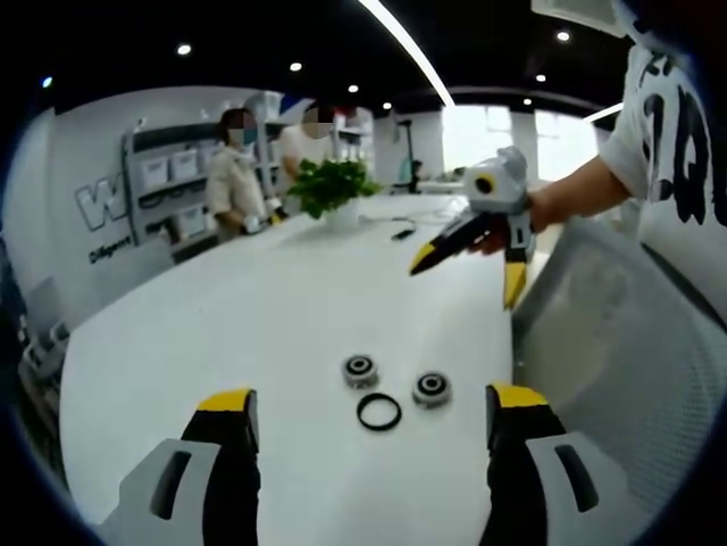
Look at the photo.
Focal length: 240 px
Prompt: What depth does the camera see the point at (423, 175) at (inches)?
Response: ~189.0 inches.

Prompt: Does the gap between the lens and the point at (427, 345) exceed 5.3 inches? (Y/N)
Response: Y.

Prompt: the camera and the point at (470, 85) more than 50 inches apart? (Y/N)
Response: Y.

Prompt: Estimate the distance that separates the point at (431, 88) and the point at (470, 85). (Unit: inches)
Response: ~33.4 inches.

